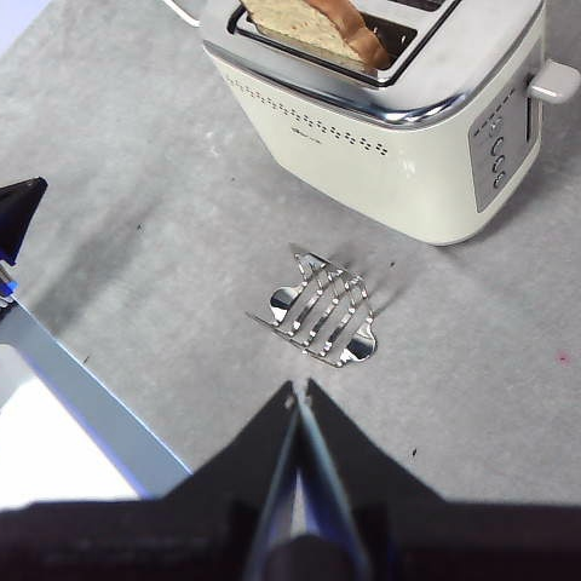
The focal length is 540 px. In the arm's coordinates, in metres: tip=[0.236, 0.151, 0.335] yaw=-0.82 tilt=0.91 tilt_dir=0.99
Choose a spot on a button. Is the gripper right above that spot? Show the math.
Button: pixel (496, 126)
Going straight down, the gripper lands at: (426, 537)
Error right in the picture ~ 0.083 m
Error up in the picture ~ 0.238 m
Picture right, in the arm's axes = (cos(yaw), sin(yaw)) = (cos(-0.82), sin(-0.82)) = (0.682, -0.731)
Picture up, in the arm's axes = (-sin(yaw), cos(yaw)) = (0.731, 0.682)
Move = error right * picture right + error up * picture up = 0.083 * (0.682, -0.731) + 0.238 * (0.731, 0.682) = (0.231, 0.102) m
Target = tip + move = (0.236, 0.151) + (0.231, 0.102) = (0.467, 0.253) m
Length of the move = sqrt(0.231**2 + 0.102**2) = 0.253 m
Lined up (within 0.02 m)? 0.253 >= 0.02, so no
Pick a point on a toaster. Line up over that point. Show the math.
Toaster: pixel (424, 142)
Going straight down, the gripper lands at: (426, 537)
Error right in the picture ~ 0.035 m
Error up in the picture ~ 0.211 m
Picture right, in the arm's axes = (cos(yaw), sin(yaw)) = (cos(-0.82), sin(-0.82)) = (0.682, -0.731)
Picture up, in the arm's axes = (-sin(yaw), cos(yaw)) = (0.731, 0.682)
Move = error right * picture right + error up * picture up = 0.035 * (0.682, -0.731) + 0.211 * (0.731, 0.682) = (0.178, 0.118) m
Target = tip + move = (0.236, 0.151) + (0.178, 0.118) = (0.414, 0.269) m
Length of the move = sqrt(0.178**2 + 0.118**2) = 0.214 m
Lined up to begin with (within 0.02 m)? 0.214 >= 0.02, so no
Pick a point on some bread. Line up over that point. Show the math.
Bread: pixel (329, 24)
Going straight down, the gripper lands at: (426, 537)
Error right in the picture ~ -0.012 m
Error up in the picture ~ 0.278 m
Picture right, in the arm's axes = (cos(yaw), sin(yaw)) = (cos(-0.82), sin(-0.82)) = (0.682, -0.731)
Picture up, in the arm's axes = (-sin(yaw), cos(yaw)) = (0.731, 0.682)
Move = error right * picture right + error up * picture up = -0.012 * (0.682, -0.731) + 0.278 * (0.731, 0.682) = (0.195, 0.198) m
Target = tip + move = (0.236, 0.151) + (0.195, 0.198) = (0.431, 0.349) m
Length of the move = sqrt(0.195**2 + 0.198**2) = 0.278 m
Lined up to begin with (within 0.02 m)? 0.278 >= 0.02, so no
